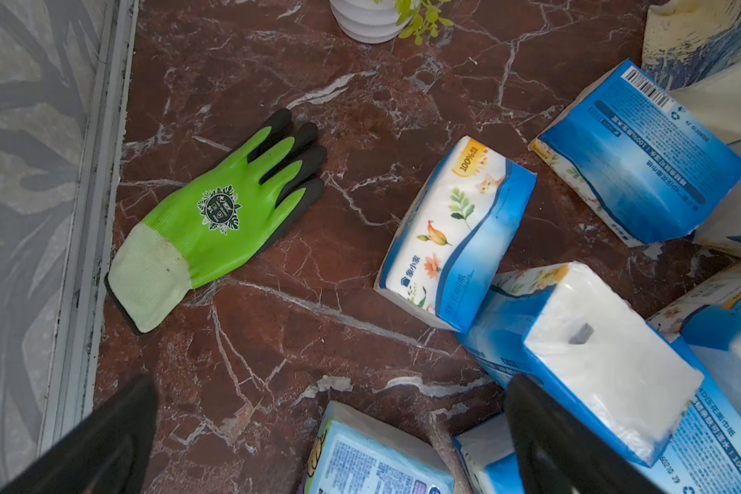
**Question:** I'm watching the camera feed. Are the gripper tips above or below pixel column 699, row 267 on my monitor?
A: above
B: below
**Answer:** B

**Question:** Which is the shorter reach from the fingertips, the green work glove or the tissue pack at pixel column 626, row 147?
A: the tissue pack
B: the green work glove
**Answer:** B

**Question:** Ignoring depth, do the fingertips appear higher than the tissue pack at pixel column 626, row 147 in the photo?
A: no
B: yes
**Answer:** A

